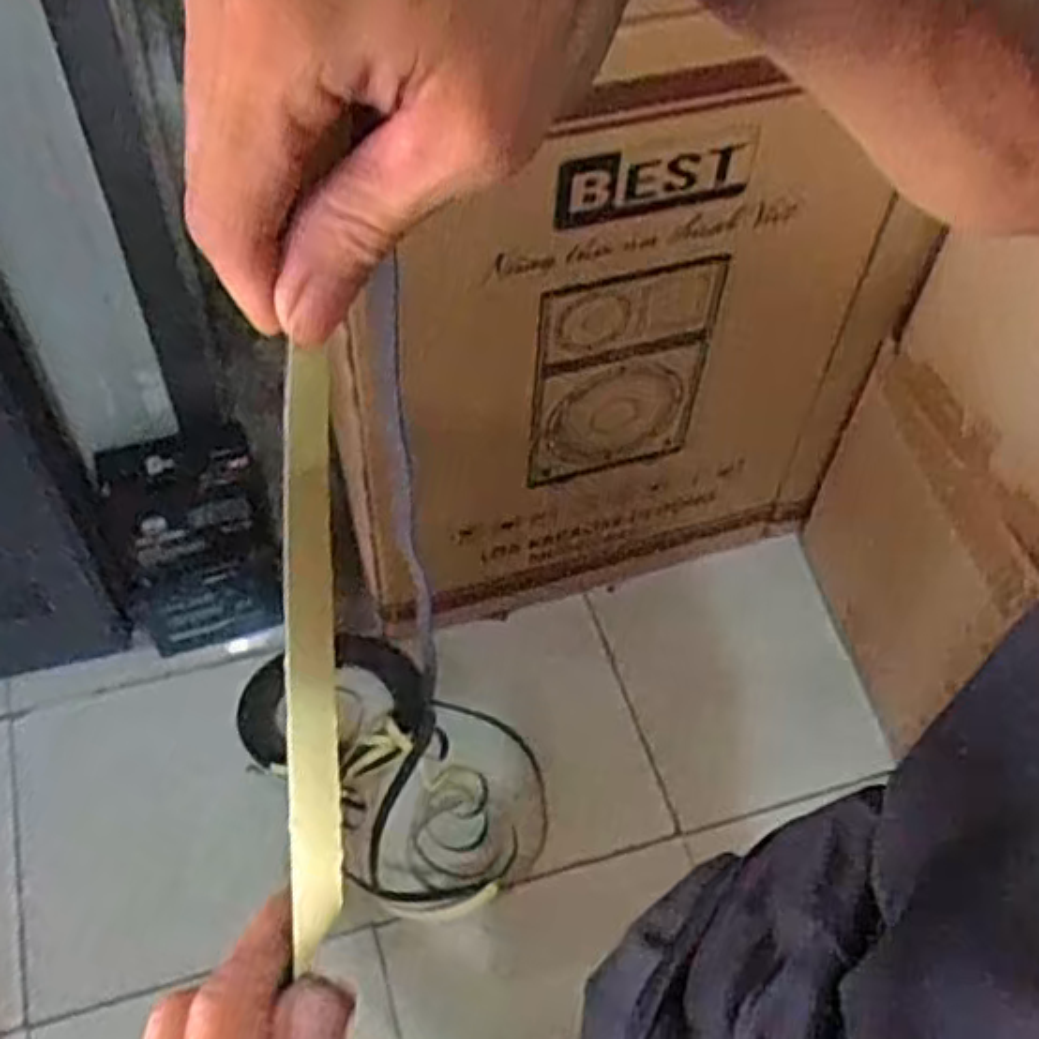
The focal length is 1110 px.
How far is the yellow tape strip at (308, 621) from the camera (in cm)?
27.1
